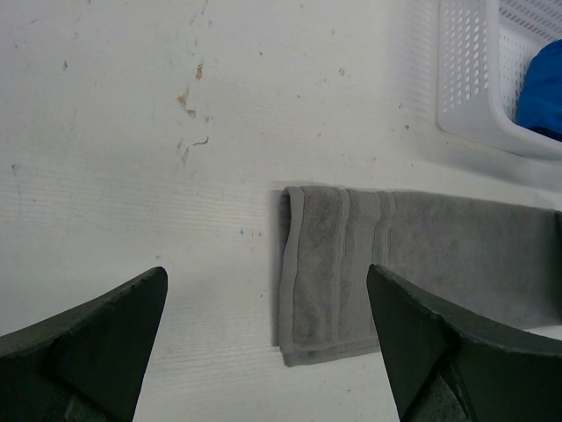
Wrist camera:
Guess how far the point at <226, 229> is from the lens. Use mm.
About 318 mm
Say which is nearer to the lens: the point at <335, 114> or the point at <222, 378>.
The point at <222, 378>
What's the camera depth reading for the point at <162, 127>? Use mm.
About 300 mm
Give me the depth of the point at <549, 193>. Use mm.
About 543 mm
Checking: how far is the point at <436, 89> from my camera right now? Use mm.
About 449 mm
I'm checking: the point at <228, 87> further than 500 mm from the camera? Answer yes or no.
No
